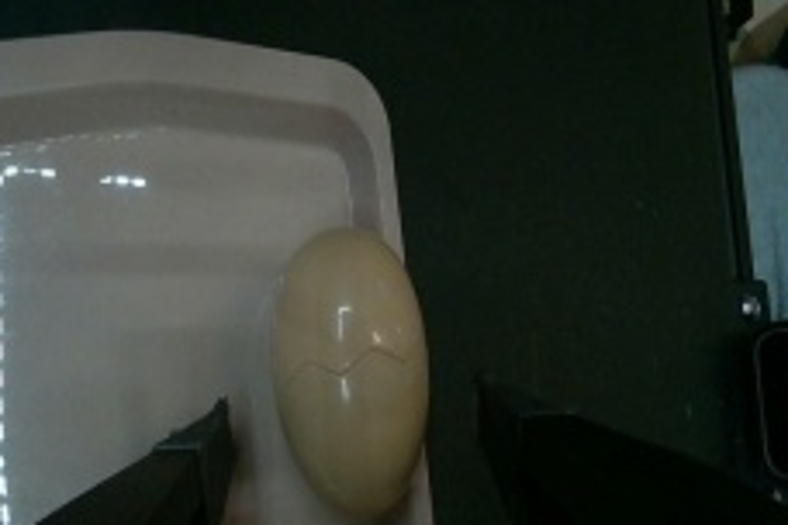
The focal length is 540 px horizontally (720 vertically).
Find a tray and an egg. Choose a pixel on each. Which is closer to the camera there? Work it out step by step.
Tray: at (77, 198), depth ≈ 16.8 cm
Egg: at (350, 367), depth ≈ 14.7 cm
Compare the depths: 14.7 < 16.8
Closer to the camera: egg
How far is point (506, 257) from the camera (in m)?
0.210
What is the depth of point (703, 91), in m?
0.242
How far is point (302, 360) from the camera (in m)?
0.149
